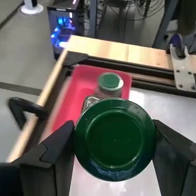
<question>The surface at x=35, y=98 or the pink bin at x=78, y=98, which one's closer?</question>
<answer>the pink bin at x=78, y=98</answer>
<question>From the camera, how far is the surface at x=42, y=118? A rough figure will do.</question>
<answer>37cm</answer>
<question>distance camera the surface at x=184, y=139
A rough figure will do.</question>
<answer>8cm</answer>
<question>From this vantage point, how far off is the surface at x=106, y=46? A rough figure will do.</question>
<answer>56cm</answer>
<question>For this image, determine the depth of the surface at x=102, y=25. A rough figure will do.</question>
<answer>201cm</answer>
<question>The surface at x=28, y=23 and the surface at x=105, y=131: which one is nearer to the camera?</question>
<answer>the surface at x=105, y=131</answer>
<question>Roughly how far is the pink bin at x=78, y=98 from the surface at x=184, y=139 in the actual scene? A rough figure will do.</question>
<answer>35cm</answer>
